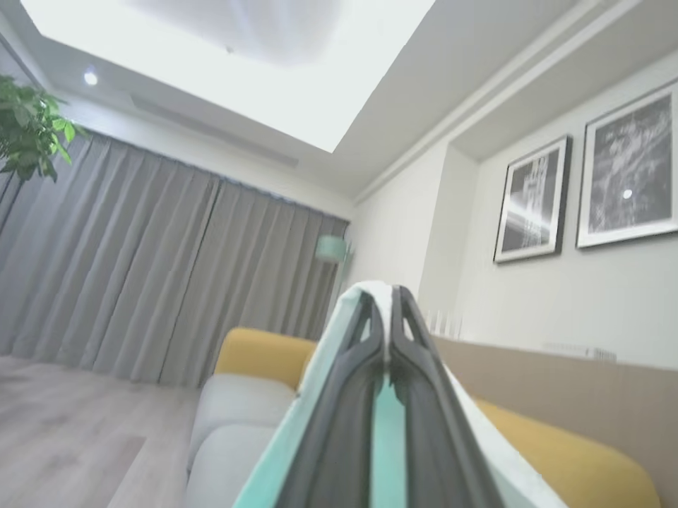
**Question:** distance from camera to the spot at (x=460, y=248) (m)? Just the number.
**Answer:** 2.12

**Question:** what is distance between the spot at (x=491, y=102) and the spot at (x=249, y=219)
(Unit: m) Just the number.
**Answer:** 2.52

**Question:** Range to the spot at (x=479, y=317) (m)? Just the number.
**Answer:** 1.79

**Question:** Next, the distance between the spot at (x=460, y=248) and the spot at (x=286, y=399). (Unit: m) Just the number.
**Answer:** 1.39

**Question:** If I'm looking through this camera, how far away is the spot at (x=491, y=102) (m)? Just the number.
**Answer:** 1.96

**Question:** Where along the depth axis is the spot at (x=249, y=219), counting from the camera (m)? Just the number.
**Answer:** 3.66

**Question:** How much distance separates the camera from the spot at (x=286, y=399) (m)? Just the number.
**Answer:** 2.00

